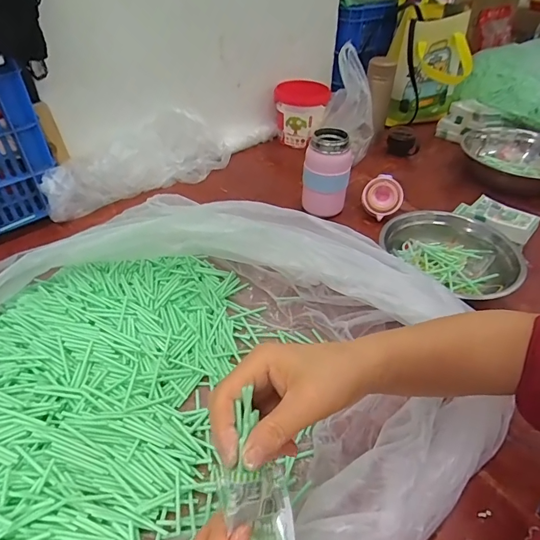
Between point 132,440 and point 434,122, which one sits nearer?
point 132,440

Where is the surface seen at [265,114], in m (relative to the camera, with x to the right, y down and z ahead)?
(-0.011, -0.390, 1.013)

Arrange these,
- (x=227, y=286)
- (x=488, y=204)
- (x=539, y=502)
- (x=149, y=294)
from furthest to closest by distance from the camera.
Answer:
(x=488, y=204) > (x=227, y=286) > (x=149, y=294) > (x=539, y=502)

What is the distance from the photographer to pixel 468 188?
2.950 ft

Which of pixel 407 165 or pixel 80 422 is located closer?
pixel 80 422

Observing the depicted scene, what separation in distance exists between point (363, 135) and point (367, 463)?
0.771 m

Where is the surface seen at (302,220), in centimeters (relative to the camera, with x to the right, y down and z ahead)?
(4.6, -7.0, 57.2)

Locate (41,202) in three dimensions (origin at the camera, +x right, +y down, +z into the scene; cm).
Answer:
(-40.2, -11.8, 71.1)

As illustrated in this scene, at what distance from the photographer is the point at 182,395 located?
47.4 cm

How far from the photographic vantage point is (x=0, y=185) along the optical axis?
0.659m

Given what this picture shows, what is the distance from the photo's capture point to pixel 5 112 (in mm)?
614

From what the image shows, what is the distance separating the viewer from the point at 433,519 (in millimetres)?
353

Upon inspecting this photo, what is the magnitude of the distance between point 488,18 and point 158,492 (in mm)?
2254

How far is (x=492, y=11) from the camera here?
1.833m

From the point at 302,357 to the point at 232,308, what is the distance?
0.308 meters

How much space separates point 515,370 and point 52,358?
493 mm

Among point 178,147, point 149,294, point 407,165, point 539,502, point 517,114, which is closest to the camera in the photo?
point 539,502

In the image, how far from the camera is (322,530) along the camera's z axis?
1.122 feet

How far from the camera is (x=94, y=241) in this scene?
0.545 m

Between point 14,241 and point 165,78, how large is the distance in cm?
50.9

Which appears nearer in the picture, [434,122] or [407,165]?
[407,165]

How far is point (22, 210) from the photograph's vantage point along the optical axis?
0.701 m

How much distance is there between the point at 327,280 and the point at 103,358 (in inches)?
11.47
